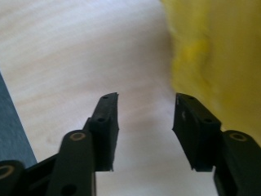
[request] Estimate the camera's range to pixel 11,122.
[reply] 90.4 cm.
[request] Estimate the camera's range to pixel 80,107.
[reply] 16.6 cm.
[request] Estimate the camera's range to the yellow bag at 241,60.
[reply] 14.8 cm.
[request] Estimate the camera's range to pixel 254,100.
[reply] 15.6 cm.
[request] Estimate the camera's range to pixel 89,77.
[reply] 16.0 cm.
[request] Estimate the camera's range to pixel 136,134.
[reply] 17.0 cm.
